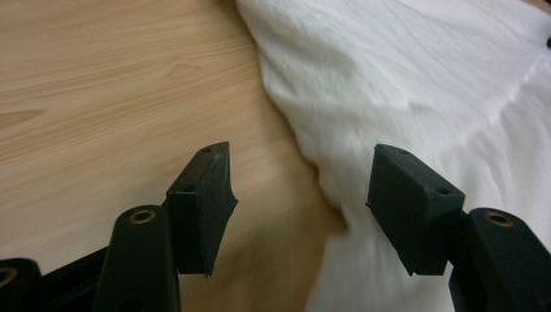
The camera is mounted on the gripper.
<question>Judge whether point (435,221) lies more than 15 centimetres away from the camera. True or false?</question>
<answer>False</answer>
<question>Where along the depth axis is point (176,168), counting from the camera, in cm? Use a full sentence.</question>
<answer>Point (176,168) lies at roughly 14 centimetres from the camera.</answer>
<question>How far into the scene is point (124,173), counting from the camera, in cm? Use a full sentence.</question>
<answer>The z-distance from the camera to point (124,173) is 13 centimetres.</answer>
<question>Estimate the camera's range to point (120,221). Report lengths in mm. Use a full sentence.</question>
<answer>The camera sees point (120,221) at a depth of 67 millimetres.</answer>
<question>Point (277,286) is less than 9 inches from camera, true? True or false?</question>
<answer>True</answer>
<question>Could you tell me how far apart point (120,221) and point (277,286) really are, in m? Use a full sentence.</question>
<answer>The distance of point (120,221) from point (277,286) is about 0.08 metres.</answer>
